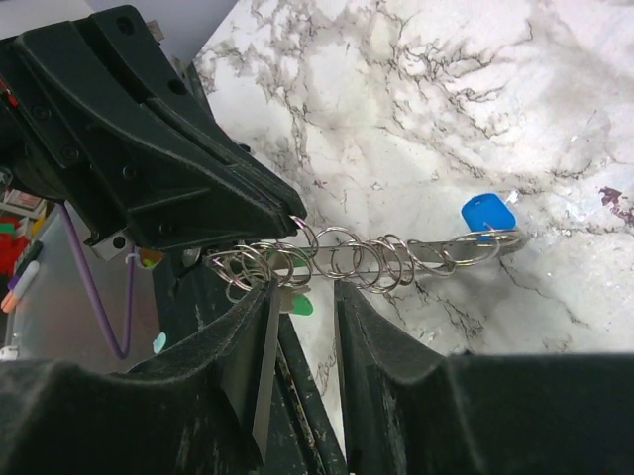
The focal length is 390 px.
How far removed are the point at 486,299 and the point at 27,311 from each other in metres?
0.787

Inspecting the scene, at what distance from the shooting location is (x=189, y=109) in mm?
165

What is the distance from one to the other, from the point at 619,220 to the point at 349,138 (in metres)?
0.195

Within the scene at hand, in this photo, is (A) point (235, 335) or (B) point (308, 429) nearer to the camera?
(A) point (235, 335)

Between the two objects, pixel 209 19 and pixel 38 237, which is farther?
pixel 38 237

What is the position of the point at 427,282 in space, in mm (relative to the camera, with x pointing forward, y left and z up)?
(242, -67, -26)

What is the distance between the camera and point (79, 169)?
172 millimetres

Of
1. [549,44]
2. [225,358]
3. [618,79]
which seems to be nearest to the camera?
[225,358]

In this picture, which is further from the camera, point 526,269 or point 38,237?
point 38,237

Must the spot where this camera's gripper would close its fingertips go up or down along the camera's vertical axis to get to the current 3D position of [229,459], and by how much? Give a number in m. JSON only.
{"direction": "down", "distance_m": 0.021}

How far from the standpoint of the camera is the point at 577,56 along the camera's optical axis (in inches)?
8.83

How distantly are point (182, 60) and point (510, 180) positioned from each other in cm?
57.4

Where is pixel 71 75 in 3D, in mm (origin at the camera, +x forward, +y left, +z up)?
(146, 95, 63)

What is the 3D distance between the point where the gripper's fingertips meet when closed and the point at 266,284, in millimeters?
18

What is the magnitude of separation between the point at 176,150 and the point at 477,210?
0.156 metres

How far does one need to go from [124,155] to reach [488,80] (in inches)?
8.92

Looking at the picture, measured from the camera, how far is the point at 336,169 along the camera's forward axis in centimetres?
31.8

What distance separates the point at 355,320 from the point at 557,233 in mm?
158

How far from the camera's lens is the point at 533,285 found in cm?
20.4

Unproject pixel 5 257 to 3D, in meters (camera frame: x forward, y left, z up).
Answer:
(1.925, 1.579, -0.087)

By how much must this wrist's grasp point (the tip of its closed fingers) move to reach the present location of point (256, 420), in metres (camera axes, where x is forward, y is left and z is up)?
(-0.052, 0.010, -0.026)

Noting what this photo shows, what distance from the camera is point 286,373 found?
0.291 m

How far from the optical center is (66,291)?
60.5 centimetres

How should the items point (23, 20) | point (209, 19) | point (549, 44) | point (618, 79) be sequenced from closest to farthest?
1. point (23, 20)
2. point (618, 79)
3. point (549, 44)
4. point (209, 19)

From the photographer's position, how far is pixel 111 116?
0.149 metres

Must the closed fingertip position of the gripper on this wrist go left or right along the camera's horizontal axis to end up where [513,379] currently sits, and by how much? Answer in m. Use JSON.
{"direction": "right", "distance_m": 0.022}

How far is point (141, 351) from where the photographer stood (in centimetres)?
41.5
